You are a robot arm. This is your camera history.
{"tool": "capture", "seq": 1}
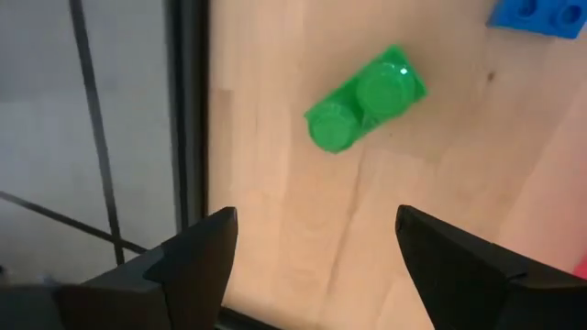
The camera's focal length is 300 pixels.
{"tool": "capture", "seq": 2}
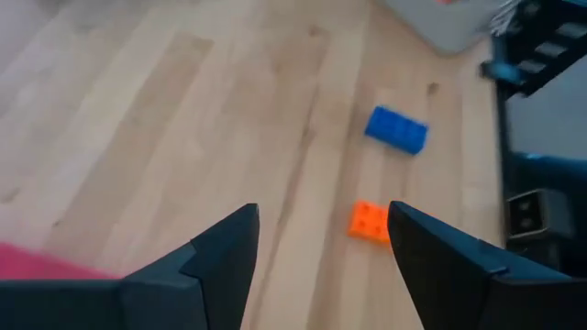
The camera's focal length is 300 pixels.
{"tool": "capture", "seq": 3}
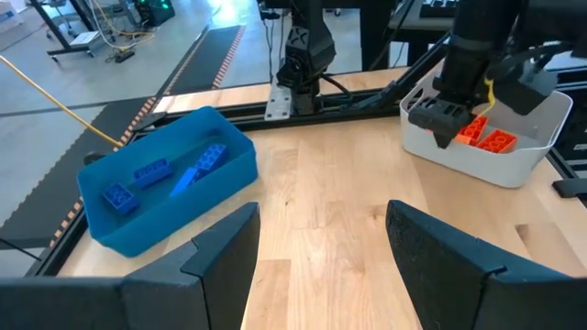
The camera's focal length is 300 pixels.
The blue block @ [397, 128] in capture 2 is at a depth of three hundred twenty-five millimetres.
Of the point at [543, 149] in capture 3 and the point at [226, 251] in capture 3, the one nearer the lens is the point at [226, 251] in capture 3.
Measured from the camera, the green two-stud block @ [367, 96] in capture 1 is one hundred thirty-three millimetres away.
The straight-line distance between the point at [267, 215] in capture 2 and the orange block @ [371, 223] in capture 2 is ninety-nine millimetres.
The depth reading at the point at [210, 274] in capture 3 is sixty-two millimetres.
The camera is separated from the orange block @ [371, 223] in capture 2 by two hundred seventy-nine millimetres.
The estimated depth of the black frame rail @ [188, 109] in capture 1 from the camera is one hundred ninety-eight millimetres.
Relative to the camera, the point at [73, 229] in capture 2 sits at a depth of two hundred fifty-eight millimetres.
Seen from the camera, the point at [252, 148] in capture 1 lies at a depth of two hundred eleven millimetres.
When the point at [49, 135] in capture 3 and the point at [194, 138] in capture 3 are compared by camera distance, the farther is the point at [49, 135] in capture 3.
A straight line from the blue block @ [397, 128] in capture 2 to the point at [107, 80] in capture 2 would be three hundred twenty-six millimetres long.
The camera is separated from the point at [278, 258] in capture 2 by two hundred seventy-two millimetres.
